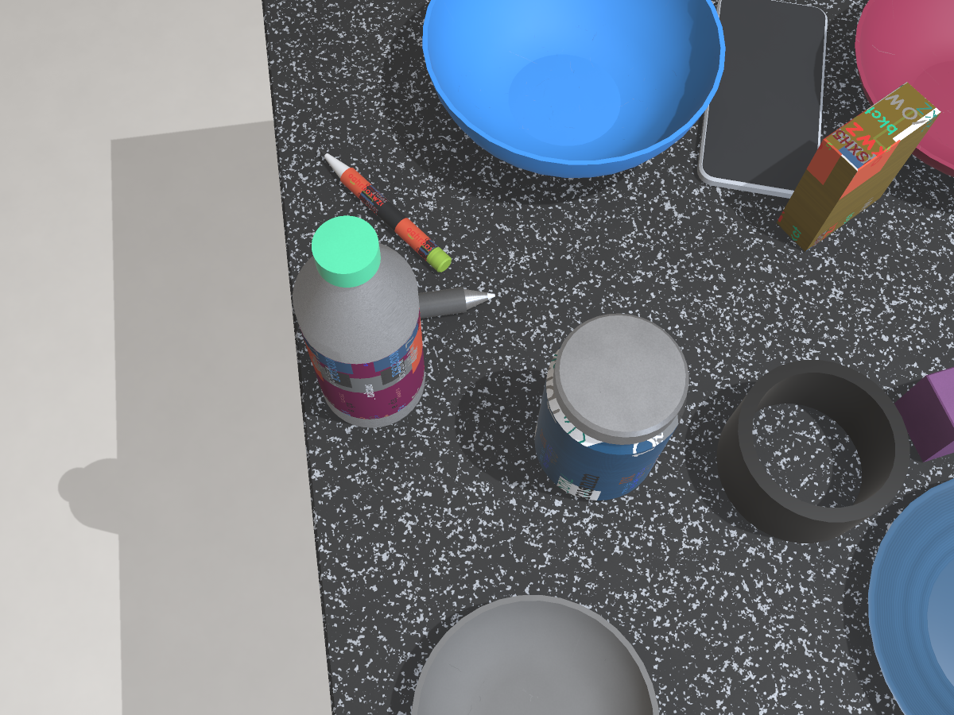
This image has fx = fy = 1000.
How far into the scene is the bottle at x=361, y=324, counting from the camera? 469 millimetres
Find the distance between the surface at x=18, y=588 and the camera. 1151 millimetres
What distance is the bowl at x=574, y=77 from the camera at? 678 millimetres
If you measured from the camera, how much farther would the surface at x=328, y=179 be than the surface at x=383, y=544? 94 millimetres
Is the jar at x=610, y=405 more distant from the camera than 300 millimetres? yep
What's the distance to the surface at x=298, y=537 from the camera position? 1180 millimetres
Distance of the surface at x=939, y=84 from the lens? 681 millimetres
